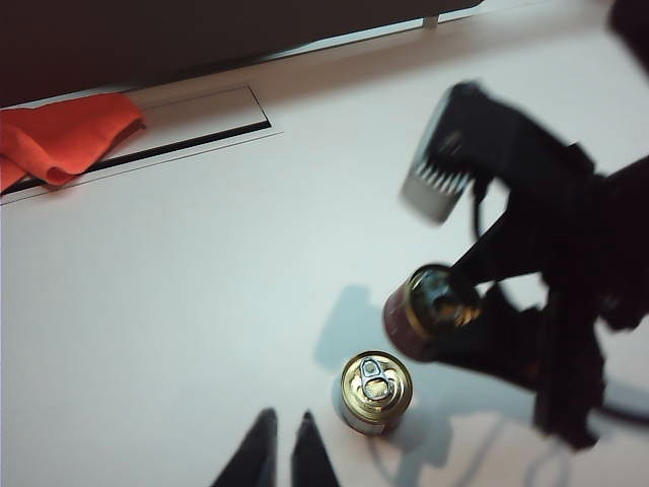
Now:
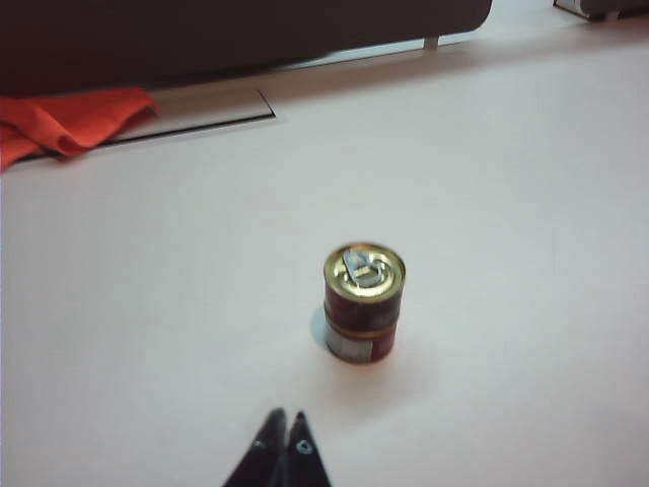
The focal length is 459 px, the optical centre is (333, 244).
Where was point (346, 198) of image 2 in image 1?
[349, 232]
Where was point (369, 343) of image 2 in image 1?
[381, 424]
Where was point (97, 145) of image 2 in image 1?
[87, 170]
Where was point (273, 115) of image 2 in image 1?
[268, 123]
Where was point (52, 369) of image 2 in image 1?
[79, 447]
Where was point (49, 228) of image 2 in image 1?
[51, 278]
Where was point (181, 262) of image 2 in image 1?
[189, 317]
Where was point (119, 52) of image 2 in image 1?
[99, 57]
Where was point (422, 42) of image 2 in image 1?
[420, 21]
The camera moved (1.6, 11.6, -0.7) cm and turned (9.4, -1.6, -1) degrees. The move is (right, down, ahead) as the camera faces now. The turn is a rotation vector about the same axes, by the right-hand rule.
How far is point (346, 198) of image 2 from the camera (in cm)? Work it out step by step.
Same point in image 1: (349, 232)
Lens distortion: small
Corrected for the turn = (349, 232) rotated by (-9.4, 1.6, 1) degrees = (362, 308)
Disparity in y = 308 - 198 = 110 px
Pixels from centre = 308 - 244 = 64 px
Depth = (focal length * move down - pixels from centre * move ahead) / disparity = (459 * 11.6 - 64 * (-0.7)) / 110 = (5324.4 - (-44.8)) / 110 = 5369.2 / 110 = 48.8 cm
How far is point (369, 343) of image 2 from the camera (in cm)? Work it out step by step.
Same point in image 1: (381, 424)
Lens distortion: small
Corrected for the turn = (381, 424) rotated by (-9.4, 1.6, 1) degrees = (395, 520)
Disparity in y = 520 - 343 = 177 px
Pixels from centre = 520 - 244 = 276 px
Depth = (focal length * move down - pixels from centre * move ahead) / disparity = (459 * 11.6 - 276 * (-0.7)) / 177 = (5324.4 - (-193.2)) / 177 = 5517.6 / 177 = 31.2 cm
